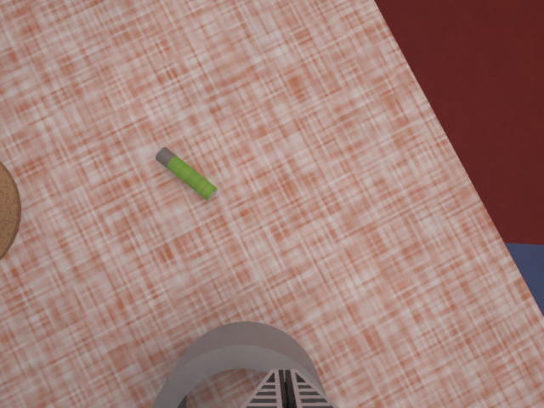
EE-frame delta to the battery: Left by 5.7 centimetres / up by 8.7 centimetres / forward by 9.3 centimetres
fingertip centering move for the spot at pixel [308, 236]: Right by 2.3 centimetres / up by 4.5 centimetres
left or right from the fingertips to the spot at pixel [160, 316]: Left
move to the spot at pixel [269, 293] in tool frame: Left by 0.4 centimetres / up by 0.8 centimetres / forward by 9.2 centimetres
